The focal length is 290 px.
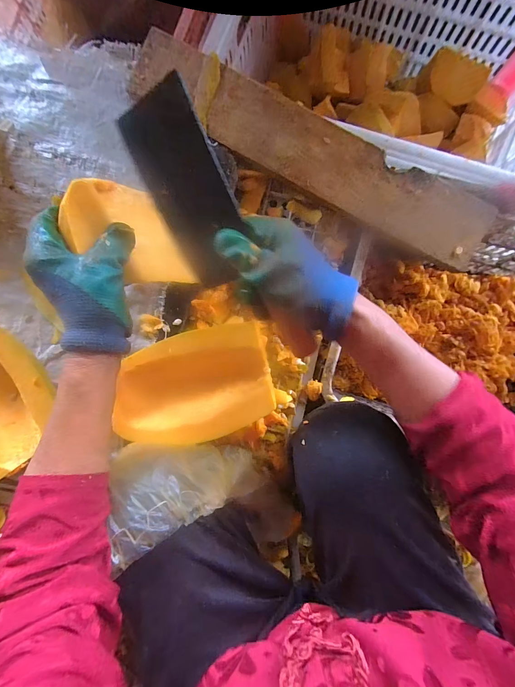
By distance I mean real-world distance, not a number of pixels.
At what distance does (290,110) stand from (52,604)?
22.31 inches

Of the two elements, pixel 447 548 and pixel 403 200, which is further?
pixel 403 200

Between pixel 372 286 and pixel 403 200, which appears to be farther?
pixel 372 286

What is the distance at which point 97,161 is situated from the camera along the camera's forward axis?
0.42 meters

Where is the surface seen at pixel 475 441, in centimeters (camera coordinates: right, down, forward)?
(16.4, 7.4, 22.0)

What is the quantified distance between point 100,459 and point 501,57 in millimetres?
895

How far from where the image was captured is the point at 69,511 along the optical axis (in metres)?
0.23

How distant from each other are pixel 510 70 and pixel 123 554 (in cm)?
96.3

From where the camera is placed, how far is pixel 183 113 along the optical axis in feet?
0.72

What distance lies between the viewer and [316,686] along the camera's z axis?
0.572ft

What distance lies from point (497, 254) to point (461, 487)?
0.50m

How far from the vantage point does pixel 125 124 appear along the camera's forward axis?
23.6cm

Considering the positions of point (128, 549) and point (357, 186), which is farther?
point (357, 186)

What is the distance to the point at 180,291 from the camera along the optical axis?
41.1 cm

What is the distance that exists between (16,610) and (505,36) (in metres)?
0.99

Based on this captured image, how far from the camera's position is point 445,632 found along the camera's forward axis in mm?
216

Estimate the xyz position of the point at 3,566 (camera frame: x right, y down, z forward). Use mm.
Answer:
(-186, 163, 206)

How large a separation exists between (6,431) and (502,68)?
40.41 inches

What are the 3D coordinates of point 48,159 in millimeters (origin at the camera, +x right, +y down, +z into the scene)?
(-307, -269, 425)

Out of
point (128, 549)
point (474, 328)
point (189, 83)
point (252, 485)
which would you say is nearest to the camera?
point (128, 549)

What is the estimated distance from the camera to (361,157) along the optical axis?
39.1cm

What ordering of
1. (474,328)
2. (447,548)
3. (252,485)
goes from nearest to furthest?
(447,548) → (252,485) → (474,328)

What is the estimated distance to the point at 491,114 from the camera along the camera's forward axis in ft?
1.84
